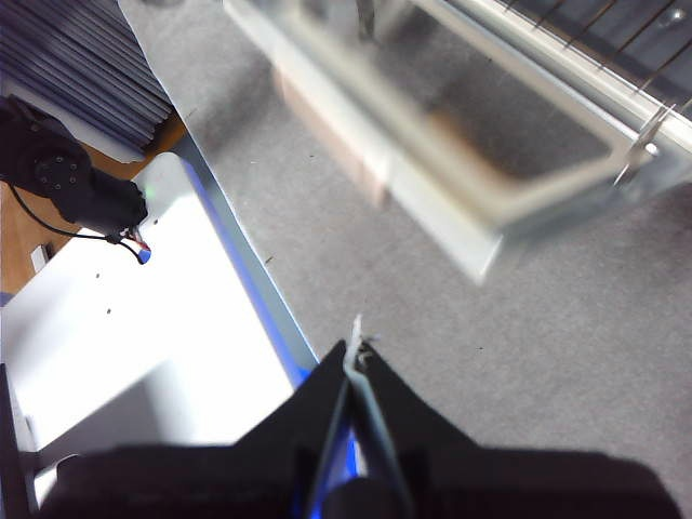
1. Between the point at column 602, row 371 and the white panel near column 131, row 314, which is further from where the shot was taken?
The white panel near column 131, row 314 is the more distant one.
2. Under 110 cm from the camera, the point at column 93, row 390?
Yes.
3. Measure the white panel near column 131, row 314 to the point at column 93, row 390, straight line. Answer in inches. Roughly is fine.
Best guess: 3 in.
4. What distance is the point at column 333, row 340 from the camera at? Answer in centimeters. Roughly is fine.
The depth is 39 cm.
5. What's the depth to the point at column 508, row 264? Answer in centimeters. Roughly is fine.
It's 34 cm away.
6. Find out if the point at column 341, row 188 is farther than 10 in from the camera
Yes.
